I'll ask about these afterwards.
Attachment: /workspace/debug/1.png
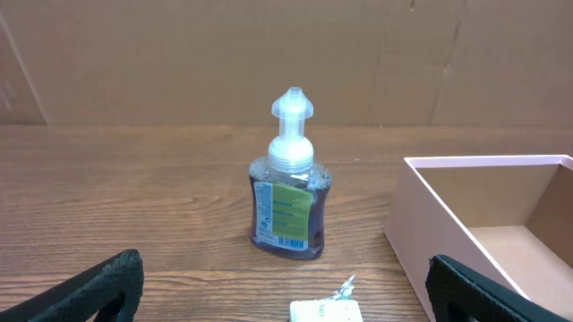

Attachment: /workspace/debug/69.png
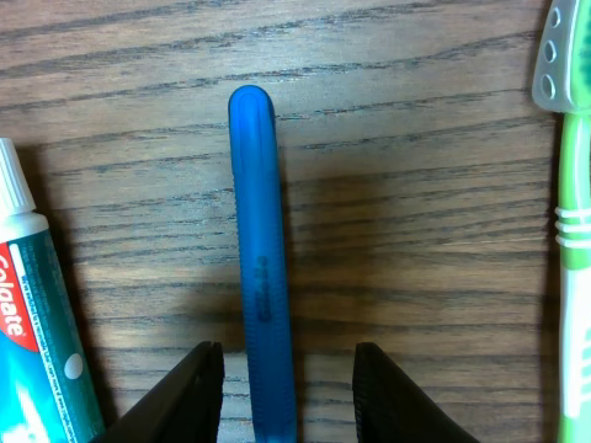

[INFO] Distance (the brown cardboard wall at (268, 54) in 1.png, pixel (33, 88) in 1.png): 44.8 cm
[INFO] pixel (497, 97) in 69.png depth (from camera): 9.8 cm
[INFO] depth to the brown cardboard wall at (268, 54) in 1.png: 54.2 cm
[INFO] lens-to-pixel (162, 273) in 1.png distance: 29.0 cm
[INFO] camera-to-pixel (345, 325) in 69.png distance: 10.6 cm
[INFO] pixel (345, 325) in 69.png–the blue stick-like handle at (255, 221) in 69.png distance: 3.9 cm
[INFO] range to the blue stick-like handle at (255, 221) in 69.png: 8.9 cm
